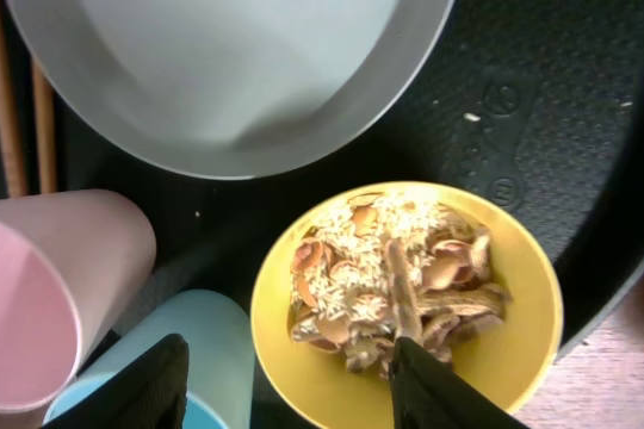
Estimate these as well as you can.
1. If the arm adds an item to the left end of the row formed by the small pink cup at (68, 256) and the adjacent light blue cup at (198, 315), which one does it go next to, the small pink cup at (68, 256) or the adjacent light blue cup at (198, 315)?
the small pink cup
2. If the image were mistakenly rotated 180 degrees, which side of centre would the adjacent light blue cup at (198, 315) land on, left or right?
right
